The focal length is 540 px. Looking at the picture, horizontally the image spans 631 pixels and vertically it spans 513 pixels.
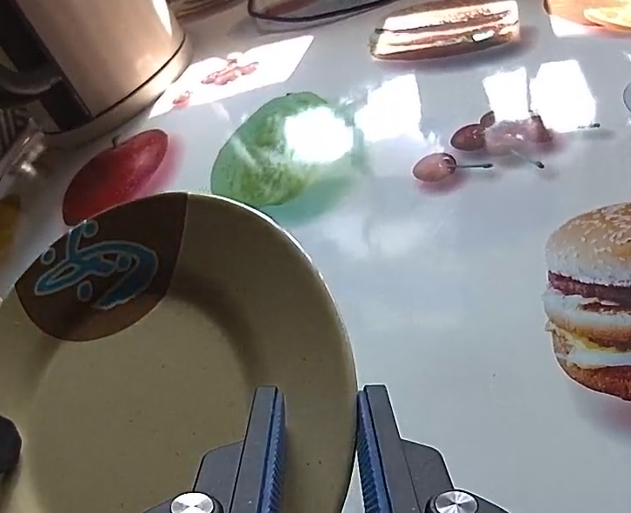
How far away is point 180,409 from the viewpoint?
14.5cm

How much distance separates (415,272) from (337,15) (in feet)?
0.797

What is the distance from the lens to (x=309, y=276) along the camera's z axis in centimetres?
13.7

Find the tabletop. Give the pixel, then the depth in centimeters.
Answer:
[445, 229], 20.6 centimeters

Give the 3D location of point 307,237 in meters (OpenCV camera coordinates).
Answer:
(-0.004, -0.008, 0.228)

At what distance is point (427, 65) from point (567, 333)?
179 mm

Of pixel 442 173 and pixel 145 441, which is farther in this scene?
pixel 442 173

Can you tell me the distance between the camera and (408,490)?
0.083m

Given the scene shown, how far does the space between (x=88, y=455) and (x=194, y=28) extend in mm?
403

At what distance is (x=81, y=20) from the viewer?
1.029 feet

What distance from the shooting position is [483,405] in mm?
157

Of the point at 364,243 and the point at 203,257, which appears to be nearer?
the point at 203,257

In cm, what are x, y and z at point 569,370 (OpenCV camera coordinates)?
(8.0, 3.6, 15.3)

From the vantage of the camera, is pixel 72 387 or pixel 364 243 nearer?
pixel 72 387

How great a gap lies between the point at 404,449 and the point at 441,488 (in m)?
0.013

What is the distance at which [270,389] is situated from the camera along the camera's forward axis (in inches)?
4.66

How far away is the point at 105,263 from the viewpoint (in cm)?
17.4

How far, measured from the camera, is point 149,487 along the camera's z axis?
0.445 ft
